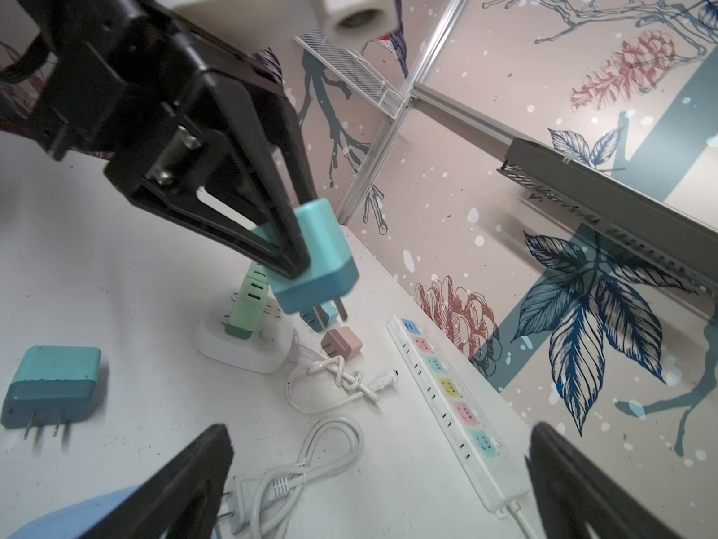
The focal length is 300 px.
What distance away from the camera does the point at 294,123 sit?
0.555ft

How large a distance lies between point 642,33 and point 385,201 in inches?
24.90

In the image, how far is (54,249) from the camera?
34.0 cm

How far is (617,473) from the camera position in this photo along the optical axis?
0.50 meters

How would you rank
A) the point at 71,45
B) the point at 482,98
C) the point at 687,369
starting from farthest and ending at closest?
the point at 482,98, the point at 687,369, the point at 71,45

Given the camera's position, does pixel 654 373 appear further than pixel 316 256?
Yes

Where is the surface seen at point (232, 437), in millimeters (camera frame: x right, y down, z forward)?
(-110, 139, 278)

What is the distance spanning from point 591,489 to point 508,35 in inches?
35.48

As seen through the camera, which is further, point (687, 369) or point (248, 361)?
point (687, 369)

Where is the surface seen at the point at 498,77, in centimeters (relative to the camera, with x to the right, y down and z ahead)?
(33.9, -43.3, 70.0)

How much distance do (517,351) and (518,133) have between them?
0.44m

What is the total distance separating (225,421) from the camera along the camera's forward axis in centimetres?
28.6

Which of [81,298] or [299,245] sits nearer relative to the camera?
[299,245]

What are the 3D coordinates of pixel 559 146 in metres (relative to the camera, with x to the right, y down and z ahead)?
(0.425, -0.243, 0.605)

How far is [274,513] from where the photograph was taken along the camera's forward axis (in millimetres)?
241

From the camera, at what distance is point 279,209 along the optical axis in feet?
0.44

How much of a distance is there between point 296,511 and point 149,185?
0.837 feet

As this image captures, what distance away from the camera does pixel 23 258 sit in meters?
0.31

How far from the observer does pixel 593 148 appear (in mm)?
568

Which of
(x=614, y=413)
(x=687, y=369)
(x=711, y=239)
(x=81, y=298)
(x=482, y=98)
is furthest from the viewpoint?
(x=482, y=98)

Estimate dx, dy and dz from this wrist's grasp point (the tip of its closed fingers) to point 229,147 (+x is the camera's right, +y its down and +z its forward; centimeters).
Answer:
(-5.7, -9.4, 2.8)

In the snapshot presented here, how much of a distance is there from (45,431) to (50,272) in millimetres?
163

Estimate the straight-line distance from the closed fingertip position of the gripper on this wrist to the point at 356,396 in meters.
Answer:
0.29

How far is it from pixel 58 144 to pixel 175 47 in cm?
5.4

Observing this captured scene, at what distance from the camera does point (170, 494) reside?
0.238ft

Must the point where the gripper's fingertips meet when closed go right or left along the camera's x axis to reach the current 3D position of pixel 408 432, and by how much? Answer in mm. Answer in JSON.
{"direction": "right", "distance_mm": 59}

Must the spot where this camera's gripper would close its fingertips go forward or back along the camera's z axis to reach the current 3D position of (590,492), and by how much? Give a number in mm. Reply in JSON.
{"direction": "back", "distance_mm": 30}
